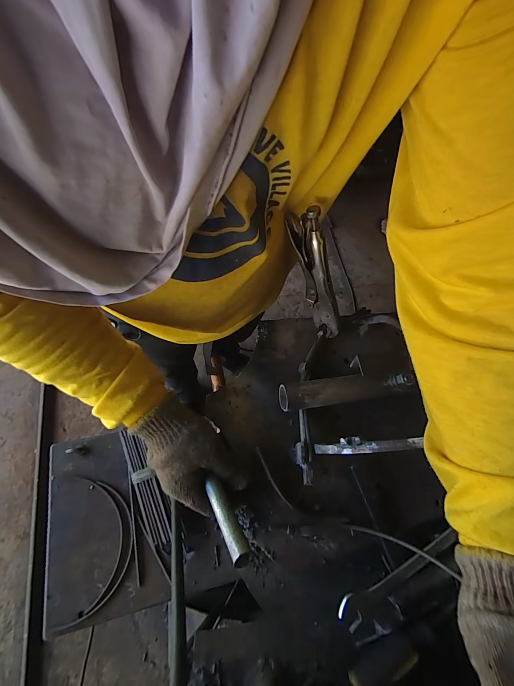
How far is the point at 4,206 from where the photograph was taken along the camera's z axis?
0.550 ft

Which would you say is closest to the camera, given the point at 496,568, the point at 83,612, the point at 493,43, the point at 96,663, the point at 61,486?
the point at 493,43

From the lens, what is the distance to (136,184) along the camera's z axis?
0.648 feet

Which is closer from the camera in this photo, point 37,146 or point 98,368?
point 37,146

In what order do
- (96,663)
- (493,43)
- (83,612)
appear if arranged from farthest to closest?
(96,663) > (83,612) > (493,43)

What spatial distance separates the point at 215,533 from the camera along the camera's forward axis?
60.0cm

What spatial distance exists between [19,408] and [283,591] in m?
1.192

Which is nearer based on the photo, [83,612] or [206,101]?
[206,101]

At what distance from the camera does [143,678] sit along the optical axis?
875 mm

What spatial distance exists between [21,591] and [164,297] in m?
1.184

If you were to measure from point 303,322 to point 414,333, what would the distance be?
197 millimetres

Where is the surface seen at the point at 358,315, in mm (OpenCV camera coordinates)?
(148, -40, 436)

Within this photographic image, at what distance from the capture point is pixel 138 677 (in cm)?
87.4

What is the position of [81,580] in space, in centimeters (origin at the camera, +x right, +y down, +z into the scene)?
(-31.3, 42.3, 53.0)

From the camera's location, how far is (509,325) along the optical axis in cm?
19.5

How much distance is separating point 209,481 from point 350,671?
24.5 cm

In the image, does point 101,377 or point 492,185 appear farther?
point 101,377

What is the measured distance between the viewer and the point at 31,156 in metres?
0.151

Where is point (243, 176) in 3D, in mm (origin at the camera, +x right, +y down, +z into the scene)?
(-9, -112, 200)

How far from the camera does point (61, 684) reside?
33.02 inches

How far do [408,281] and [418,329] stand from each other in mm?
39

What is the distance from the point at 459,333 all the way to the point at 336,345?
220 mm

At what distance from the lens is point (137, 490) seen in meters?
0.596
